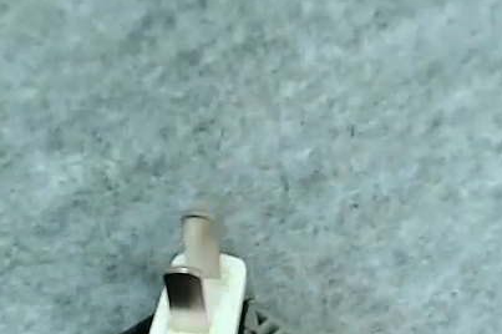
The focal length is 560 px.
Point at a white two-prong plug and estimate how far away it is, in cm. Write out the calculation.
Location: (199, 308)
Edges: (154, 314), (240, 322)
Apparent size = √((240 - 154)² + (322 - 314)²) = 86 px
Real size ≈ 1.6 cm
Depth = focal length × real size / apparent size = 560 × 1.6 / 86 = 10.4 cm
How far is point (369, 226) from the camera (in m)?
0.110
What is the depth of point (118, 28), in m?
0.077
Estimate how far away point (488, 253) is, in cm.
12.3
